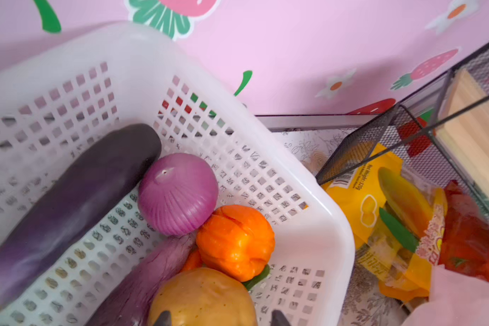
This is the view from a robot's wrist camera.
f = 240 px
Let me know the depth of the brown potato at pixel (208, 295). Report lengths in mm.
159
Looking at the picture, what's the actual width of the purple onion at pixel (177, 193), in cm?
7.0
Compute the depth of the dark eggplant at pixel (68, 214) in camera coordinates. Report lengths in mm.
174
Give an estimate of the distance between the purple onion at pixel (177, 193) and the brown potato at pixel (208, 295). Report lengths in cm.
7.7
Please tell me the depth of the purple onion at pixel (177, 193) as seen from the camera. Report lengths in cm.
19.5
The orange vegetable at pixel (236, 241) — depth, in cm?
19.0
